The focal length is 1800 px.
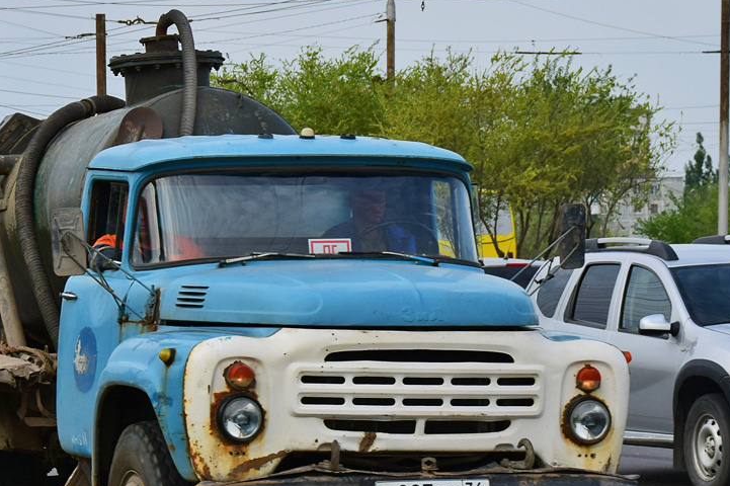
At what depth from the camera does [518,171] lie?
49.0 metres

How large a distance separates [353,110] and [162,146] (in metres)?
48.2

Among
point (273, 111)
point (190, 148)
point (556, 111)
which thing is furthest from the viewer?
point (556, 111)

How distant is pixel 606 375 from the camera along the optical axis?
7.04 m

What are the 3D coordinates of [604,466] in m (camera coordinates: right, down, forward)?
(0.93, 0.86, 6.99)

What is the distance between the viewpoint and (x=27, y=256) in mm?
9231

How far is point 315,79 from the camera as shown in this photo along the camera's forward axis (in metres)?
56.7

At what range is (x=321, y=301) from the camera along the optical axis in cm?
670

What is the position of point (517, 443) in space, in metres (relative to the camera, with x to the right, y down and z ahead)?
(0.58, 0.76, 6.83)

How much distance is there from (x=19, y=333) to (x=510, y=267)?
9.01ft

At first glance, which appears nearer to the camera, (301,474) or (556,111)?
(301,474)

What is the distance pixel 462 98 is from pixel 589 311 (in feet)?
113

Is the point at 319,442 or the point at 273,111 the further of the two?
the point at 273,111

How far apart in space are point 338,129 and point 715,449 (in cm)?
4143

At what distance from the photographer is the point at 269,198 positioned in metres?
7.61

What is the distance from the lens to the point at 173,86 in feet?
31.6

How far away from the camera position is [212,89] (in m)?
9.49

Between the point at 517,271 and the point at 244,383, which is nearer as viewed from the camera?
the point at 244,383

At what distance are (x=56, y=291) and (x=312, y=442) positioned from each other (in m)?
2.86

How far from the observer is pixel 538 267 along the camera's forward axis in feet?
27.3

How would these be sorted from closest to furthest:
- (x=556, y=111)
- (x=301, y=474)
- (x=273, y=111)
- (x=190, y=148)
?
(x=301, y=474) < (x=190, y=148) < (x=273, y=111) < (x=556, y=111)

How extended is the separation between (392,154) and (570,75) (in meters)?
47.1

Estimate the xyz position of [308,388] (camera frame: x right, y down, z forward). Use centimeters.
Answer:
(-21, 53, 656)
